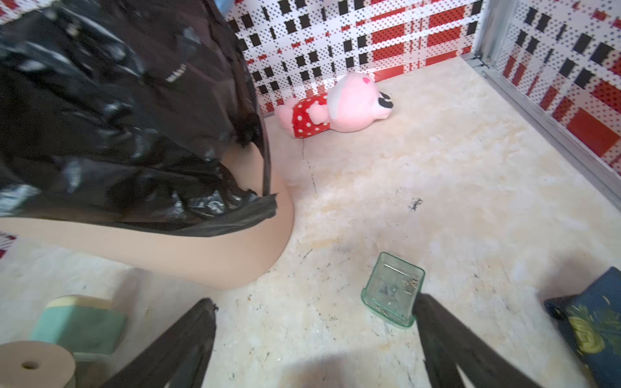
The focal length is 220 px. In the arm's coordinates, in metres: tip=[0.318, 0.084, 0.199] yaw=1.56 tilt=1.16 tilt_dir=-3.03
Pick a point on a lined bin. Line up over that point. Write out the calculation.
Lined bin: at (201, 258)
Where the gripper would land: (360, 354)
Gap right in the picture ≈ -0.151 m
Gap up in the picture ≈ 0.074 m
Picture right, in the arm's axes = (cos(yaw), sin(yaw)) = (cos(1.56), sin(1.56)) = (0.011, 1.000)
Picture up, in the arm's axes = (-sin(yaw), cos(yaw)) = (-1.000, 0.011)
Move = gap right · picture right + gap up · picture up = -0.151 · (0.011, 1.000) + 0.074 · (-1.000, 0.011) = (-0.076, -0.150) m
New position = tip + move = (0.318, 0.084) + (-0.076, -0.150) = (0.242, -0.066) m
Distance to move = √((-0.076)² + (-0.150)²) = 0.168 m
Lined up to begin with (within 0.02 m)? 0.168 ≥ 0.02, so no
